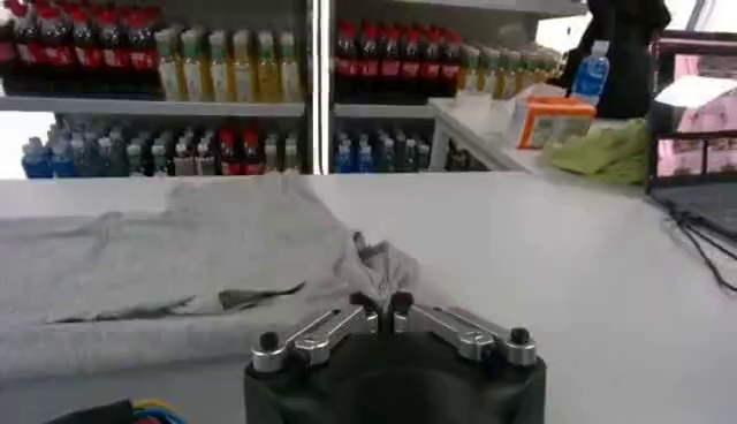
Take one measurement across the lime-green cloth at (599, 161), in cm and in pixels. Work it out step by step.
Real size ~ 9.0 cm
Edge pixels: (592, 132), (605, 181)
Size in pixels = sqrt((605 - 592)**2 + (181 - 132)**2) = 51 px
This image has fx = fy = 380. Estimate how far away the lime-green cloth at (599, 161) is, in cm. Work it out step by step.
Depth = focal length * real size / size in pixels = 380 * 9.0 / 51 = 67.1 cm
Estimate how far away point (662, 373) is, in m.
0.293
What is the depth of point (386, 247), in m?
0.376
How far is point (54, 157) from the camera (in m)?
1.187
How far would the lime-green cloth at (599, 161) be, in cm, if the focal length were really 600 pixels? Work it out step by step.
Depth = focal length * real size / size in pixels = 600 * 9.0 / 51 = 105.9 cm
